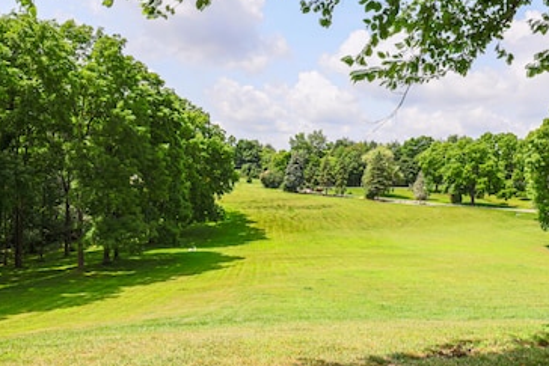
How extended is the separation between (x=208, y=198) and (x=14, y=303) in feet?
81.3

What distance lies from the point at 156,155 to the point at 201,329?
61.5 ft

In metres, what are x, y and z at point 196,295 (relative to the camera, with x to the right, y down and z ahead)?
(-2.95, 4.46, 17.58)

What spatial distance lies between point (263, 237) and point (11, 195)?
858 inches

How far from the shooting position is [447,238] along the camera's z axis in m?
39.7

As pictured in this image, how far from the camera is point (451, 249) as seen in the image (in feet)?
106

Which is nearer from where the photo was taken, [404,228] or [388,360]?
[388,360]

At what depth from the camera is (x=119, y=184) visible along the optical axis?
82.3ft

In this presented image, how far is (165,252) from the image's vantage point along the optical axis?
3348cm

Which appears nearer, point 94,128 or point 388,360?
point 388,360

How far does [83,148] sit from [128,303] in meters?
10.6

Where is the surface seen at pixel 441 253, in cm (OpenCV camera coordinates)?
(1173, 497, 2917)

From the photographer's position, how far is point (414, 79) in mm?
5134

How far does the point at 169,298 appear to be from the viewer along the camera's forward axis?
57.0 feet

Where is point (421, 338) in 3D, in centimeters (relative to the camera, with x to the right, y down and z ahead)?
(278, 291, 788)

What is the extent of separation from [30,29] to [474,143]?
6539 cm

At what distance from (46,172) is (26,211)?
13.7 feet

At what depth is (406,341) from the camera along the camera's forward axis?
7.69 metres

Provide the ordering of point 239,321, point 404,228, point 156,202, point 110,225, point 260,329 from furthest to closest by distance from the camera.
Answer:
point 404,228
point 156,202
point 110,225
point 239,321
point 260,329

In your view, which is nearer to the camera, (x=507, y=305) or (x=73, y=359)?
(x=73, y=359)

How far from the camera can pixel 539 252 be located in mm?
29781

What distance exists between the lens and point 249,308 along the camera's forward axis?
46.5ft

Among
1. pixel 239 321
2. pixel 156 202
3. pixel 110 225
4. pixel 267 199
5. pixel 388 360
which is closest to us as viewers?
pixel 388 360
